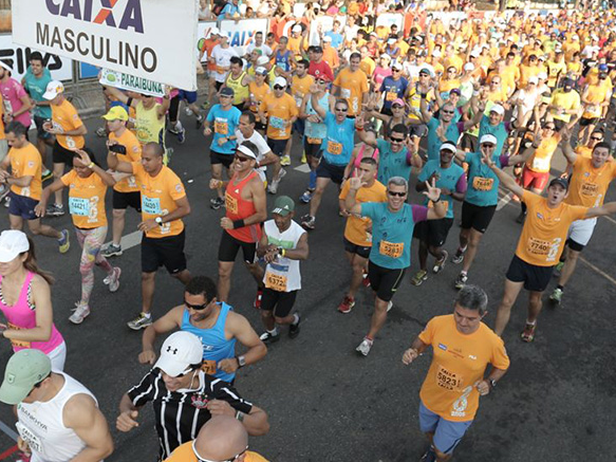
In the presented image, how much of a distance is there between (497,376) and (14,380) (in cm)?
345

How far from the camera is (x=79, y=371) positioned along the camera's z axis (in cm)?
612

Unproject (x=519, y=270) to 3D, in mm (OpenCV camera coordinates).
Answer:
(2431, 461, 7203)

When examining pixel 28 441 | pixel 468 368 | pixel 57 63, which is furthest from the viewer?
pixel 57 63

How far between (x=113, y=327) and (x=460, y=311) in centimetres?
405

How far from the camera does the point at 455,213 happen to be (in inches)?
448

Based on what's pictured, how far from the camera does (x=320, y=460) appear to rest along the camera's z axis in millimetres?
5439

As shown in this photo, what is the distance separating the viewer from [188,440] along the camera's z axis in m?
3.71

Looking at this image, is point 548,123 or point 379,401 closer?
point 379,401

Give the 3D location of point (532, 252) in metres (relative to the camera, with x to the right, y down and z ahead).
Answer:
(2.51, 0.25, 7.03)

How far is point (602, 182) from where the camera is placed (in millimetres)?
8229

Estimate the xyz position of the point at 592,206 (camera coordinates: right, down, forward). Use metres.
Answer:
(3.72, -0.31, 8.27)

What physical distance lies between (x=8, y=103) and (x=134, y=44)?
5170mm

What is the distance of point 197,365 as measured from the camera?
3.64 metres

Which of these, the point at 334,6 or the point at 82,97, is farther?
the point at 334,6

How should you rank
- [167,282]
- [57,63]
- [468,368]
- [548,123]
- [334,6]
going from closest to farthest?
[468,368]
[167,282]
[548,123]
[57,63]
[334,6]

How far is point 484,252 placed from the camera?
32.9 feet

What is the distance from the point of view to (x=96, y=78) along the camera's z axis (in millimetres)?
15688

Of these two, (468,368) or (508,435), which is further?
(508,435)

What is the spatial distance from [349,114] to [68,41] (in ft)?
17.5

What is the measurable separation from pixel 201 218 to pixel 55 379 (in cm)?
637

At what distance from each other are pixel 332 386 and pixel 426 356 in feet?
4.77

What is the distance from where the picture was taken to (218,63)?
13823mm
